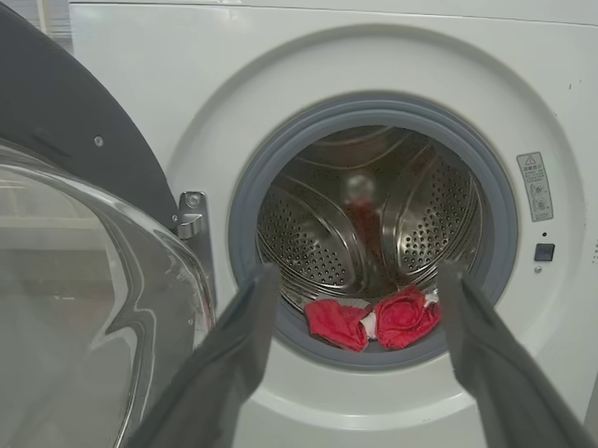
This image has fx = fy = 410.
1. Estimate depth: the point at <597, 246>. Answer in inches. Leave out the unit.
16
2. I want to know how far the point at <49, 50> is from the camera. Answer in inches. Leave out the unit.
11
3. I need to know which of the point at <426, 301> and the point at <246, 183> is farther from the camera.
point at <426, 301>
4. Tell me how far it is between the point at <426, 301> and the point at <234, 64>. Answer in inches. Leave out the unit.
15
